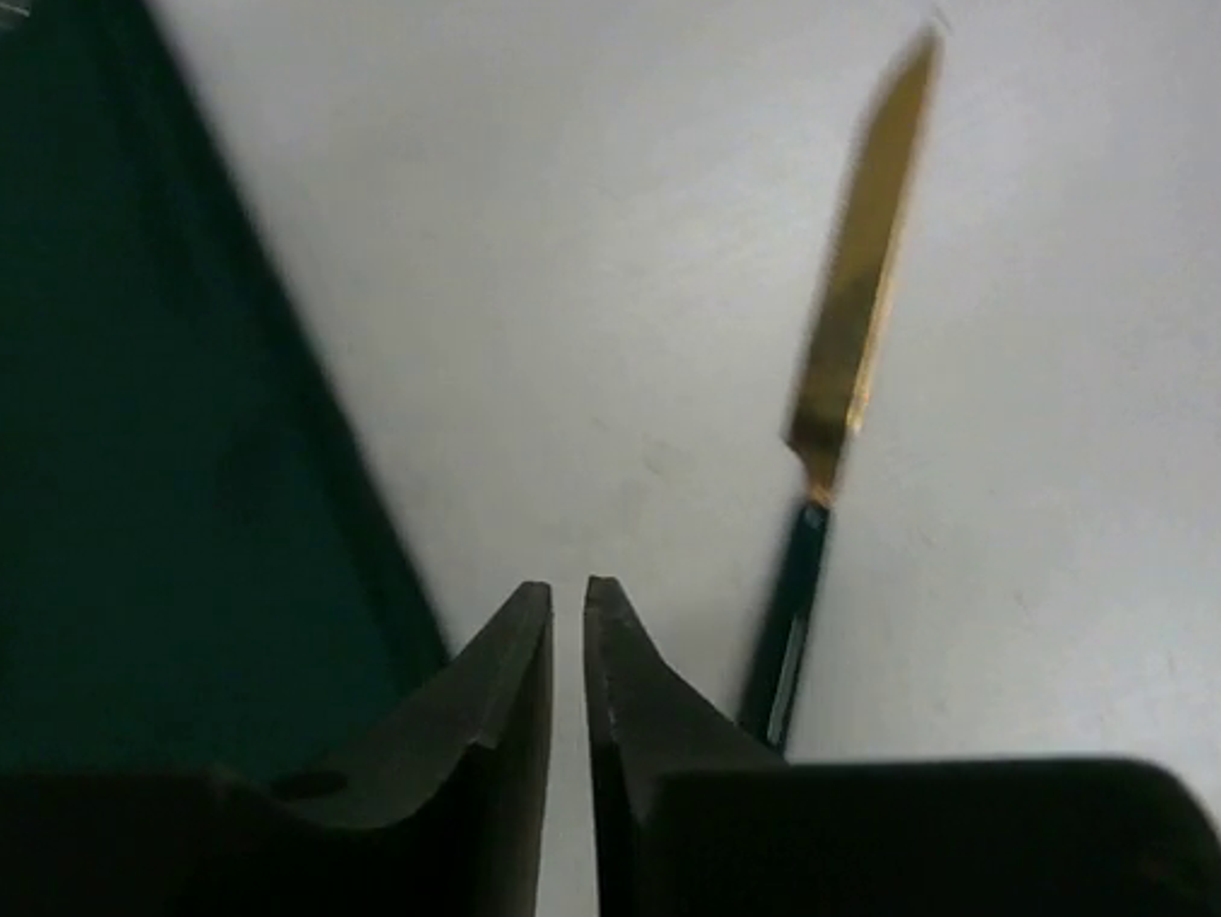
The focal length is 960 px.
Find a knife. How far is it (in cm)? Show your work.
Location: (848, 326)
Edge pixels: (802, 379), (870, 395)
Size in the image = sqrt((870 - 802)**2 + (395 - 379)**2) = 70 px
True size ~ 1.7 cm
Depth = focal length * true size / size in the image = 960 * 1.7 / 70 = 23.3 cm
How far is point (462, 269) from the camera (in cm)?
24.4
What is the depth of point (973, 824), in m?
0.033
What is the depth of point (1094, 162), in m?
0.224
